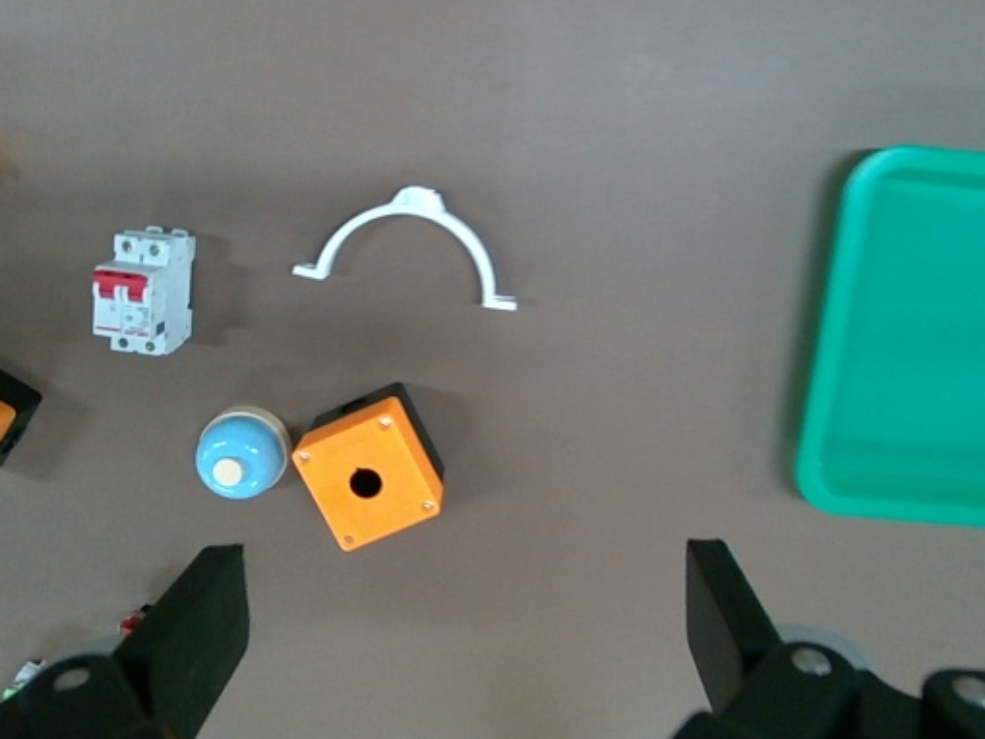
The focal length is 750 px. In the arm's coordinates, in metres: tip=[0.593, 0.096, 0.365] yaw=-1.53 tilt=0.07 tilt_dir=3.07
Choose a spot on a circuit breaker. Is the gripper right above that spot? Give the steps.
Circuit breaker: pixel (144, 289)
Going straight down, the gripper lands at: (499, 271)
Error right in the picture ≈ -0.217 m
Error up in the picture ≈ 0.003 m
Picture right, in the arm's axes = (cos(yaw), sin(yaw)) = (cos(-1.53), sin(-1.53)) = (0.041, -0.999)
Picture up, in the arm's axes = (-sin(yaw), cos(yaw)) = (0.999, 0.041)
Move = error right · picture right + error up · picture up = -0.217 · (0.041, -0.999) + 0.003 · (0.999, 0.041) = (-0.006, 0.217) m
New position = tip + move = (0.593, 0.096) + (-0.006, 0.217) = (0.587, 0.313) m
Distance to move = √((-0.006)² + 0.217²) = 0.217 m
Lined up (within 0.02 m)? 0.217 ≥ 0.02, so no
